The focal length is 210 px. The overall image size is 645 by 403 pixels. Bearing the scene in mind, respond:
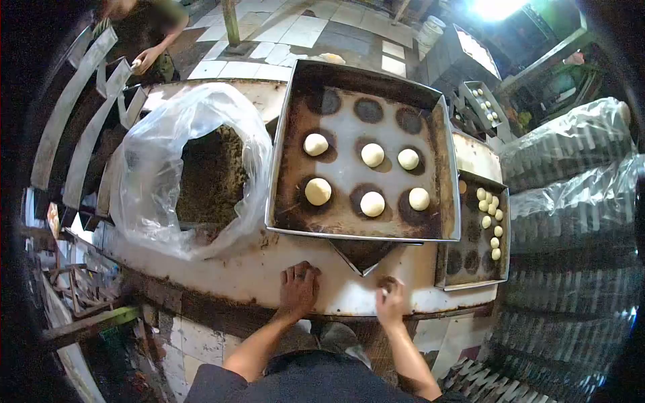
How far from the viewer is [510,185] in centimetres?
158.6

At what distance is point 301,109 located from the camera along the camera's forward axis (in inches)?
17.87

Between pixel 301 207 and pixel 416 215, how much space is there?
0.269 metres

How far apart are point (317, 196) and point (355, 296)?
1.117ft

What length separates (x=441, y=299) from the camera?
610 mm

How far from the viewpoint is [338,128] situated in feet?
1.505

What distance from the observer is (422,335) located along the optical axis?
4.999ft

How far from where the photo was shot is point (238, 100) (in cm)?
25.6

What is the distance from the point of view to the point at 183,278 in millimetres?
472

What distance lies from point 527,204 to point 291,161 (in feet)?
6.704

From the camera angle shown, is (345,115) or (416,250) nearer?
(345,115)

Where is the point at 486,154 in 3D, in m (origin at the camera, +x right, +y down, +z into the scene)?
(0.703, -0.273, 0.750)

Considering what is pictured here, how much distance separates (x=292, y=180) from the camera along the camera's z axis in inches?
16.60

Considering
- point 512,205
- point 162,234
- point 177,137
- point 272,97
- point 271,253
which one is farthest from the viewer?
point 512,205

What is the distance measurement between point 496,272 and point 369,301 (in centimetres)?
60.2

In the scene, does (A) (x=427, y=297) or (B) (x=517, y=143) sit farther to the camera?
(B) (x=517, y=143)

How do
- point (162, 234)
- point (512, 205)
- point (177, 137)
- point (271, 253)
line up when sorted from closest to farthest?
point (177, 137)
point (162, 234)
point (271, 253)
point (512, 205)

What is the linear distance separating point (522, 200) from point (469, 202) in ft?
4.526

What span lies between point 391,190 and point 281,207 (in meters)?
0.247

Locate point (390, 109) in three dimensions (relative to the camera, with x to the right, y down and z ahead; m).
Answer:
(0.149, -0.282, 0.498)

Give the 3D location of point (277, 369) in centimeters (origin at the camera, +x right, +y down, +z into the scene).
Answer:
(-19.1, 51.3, 51.5)

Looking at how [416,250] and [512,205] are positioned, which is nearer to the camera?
[416,250]

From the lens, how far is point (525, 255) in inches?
54.01
